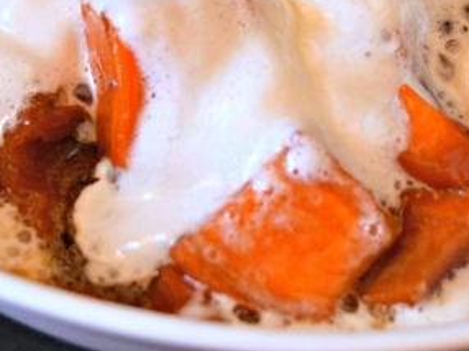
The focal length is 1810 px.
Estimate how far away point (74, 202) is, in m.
0.362
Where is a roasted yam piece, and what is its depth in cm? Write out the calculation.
Location: (289, 240)
Opposite edges: (179, 266), (386, 215)
Size in the image = sqrt((386 - 179)**2 + (266 - 215)**2) = 213 px
Physical size ~ 4.0 cm
Depth = focal length * physical size / size in the image = 1810 * 4.0 / 213 = 34.0 cm
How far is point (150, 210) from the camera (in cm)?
35.4
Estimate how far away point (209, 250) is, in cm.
34.1
